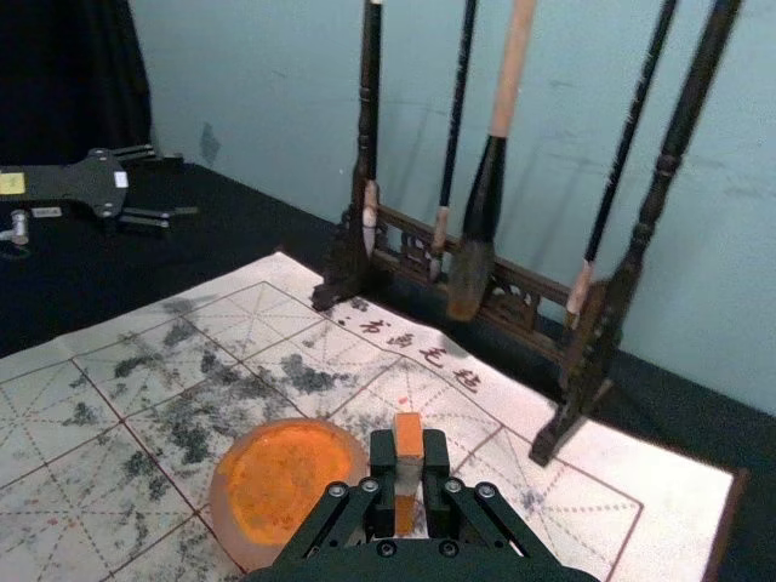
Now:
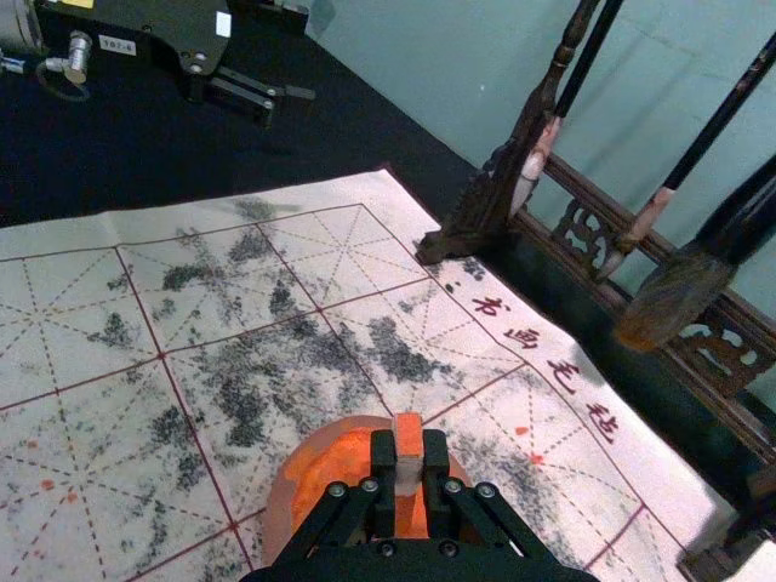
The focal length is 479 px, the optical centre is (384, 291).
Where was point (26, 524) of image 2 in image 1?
[41, 548]
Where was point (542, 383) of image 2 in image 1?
[416, 366]
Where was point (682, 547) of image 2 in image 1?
[530, 443]
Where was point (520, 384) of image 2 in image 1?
[400, 371]
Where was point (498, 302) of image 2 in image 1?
[381, 322]
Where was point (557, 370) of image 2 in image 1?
[427, 355]
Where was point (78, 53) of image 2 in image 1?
[19, 224]
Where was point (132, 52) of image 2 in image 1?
[59, 214]
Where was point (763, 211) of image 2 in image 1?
[485, 205]
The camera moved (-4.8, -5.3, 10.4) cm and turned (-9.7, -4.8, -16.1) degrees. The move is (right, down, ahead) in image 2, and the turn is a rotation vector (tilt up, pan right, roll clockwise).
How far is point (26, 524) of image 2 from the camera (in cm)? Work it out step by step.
In image 1: (41, 548)
Lens distortion: small
Corrected for the turn = (41, 548) rotated by (9.7, 4.8, 16.1) degrees = (74, 356)
Parallax in y = 356 - 524 = -168 px
Pixels from centre = 356 - 291 = 65 px
Depth = (focal length * move down - pixels from centre * move ahead) / parallax = (479 * (-5.3) - 65 * 10.4) / (-168) = (-2538.7 - 676) / (-168) = -3214.7 / (-168) = 19.1 cm
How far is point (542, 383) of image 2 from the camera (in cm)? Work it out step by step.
In image 1: (416, 366)
Lens distortion: small
Corrected for the turn = (416, 366) rotated by (9.7, 4.8, 16.1) degrees = (445, 297)
Parallax in x = 445 - 542 = -97 px
Pixels from centre = 445 - 384 = 61 px
Depth = (focal length * move right - pixels from centre * move ahead) / parallax = (479 * (-4.8) - 61 * 10.4) / (-97) = (-2299.2 - 634.4) / (-97) = -2933.6 / (-97) = 30.2 cm
